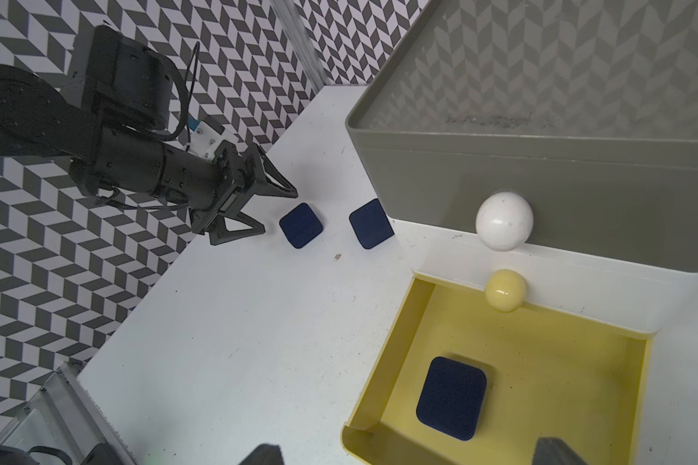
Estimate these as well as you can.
**From which side should air be blown at the yellow knob seen at (505, 287) to move it toward the photo's middle, right or left? Answer in JSON.**
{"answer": "right"}

**On which side of the white knob seen at (505, 217), right or left as the camera sees it, should a brace go so it doesn't tip when the gripper pushes it sideways? Answer in JSON.**
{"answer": "right"}

**Of two statements, 'the pulled-out yellow plastic drawer seen at (563, 365) is left of the centre' and 'the pulled-out yellow plastic drawer seen at (563, 365) is right of the centre', which is true, the second or the first? Answer in JSON.**
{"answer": "the second"}

